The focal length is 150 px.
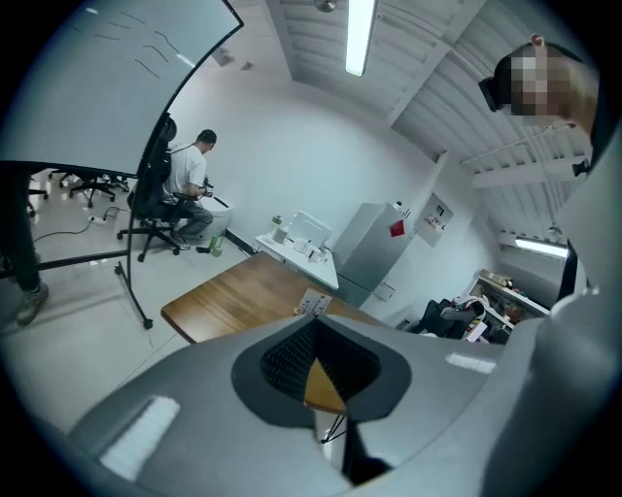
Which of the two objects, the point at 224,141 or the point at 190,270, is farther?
the point at 224,141

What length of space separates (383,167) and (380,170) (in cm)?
6.4

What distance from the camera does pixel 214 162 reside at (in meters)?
1.877

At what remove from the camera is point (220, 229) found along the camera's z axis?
1936 millimetres

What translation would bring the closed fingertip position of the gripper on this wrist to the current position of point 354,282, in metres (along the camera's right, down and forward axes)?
(0.432, 0.325, 1.366)

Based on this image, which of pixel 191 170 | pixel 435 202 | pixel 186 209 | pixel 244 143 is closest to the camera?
pixel 191 170

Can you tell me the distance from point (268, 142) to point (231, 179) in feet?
2.500

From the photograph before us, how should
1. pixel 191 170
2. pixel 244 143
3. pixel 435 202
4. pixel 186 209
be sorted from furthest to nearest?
pixel 244 143
pixel 435 202
pixel 186 209
pixel 191 170

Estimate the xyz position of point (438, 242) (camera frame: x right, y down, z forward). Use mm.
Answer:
(1788, -66, 1699)

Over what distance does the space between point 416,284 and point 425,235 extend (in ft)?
2.379

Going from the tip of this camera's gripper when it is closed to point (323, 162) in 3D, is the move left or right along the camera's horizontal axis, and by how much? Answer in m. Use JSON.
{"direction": "right", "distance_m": 0.138}

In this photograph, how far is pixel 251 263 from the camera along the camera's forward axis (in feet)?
2.073

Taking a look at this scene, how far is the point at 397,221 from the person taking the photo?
1.323 metres

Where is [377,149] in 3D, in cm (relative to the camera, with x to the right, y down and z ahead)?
(89.2, -132.5, 169.5)

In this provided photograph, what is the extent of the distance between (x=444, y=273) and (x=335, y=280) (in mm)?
2052

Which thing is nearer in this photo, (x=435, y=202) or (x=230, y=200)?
(x=435, y=202)

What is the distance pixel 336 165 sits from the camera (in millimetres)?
1778

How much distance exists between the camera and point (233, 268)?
0.530 meters

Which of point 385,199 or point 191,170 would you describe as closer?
point 191,170

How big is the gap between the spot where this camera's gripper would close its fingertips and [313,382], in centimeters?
36.9

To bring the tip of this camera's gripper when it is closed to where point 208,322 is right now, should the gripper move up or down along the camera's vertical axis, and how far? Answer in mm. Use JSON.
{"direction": "down", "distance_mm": 136}

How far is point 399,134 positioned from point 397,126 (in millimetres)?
137

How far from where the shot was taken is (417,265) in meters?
1.783

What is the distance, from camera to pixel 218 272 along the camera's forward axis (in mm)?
1510

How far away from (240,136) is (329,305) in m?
2.522

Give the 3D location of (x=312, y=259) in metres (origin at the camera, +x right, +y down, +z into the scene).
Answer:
(0.003, 0.092, 1.039)

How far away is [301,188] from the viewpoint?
187.1 centimetres
